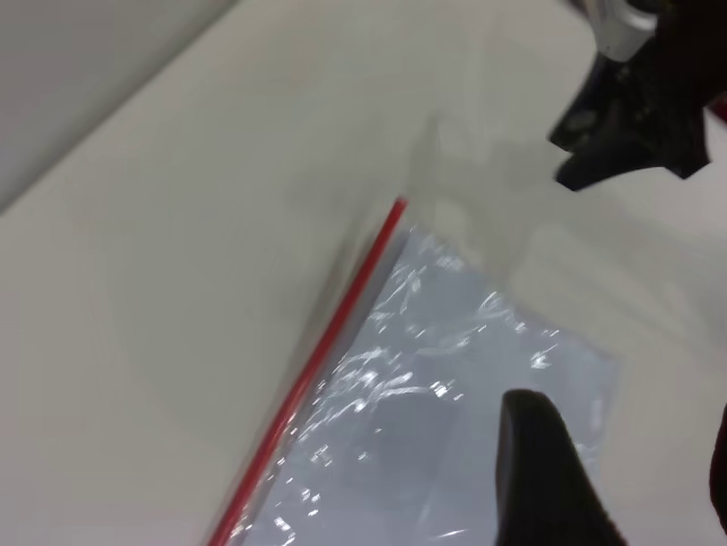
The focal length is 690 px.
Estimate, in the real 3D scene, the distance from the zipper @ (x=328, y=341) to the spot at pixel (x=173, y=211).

14.4 cm

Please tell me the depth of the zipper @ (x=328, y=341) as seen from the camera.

49.2 cm

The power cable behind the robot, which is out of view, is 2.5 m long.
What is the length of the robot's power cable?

2.5 m

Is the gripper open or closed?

The gripper is open.

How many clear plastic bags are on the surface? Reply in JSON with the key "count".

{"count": 1}

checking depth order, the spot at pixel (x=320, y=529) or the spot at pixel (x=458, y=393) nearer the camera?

The spot at pixel (x=320, y=529)

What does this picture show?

A clear plastic bag with a red strip along one edge lies on a pale surface, with dark gripper fingers reaching in from the right.

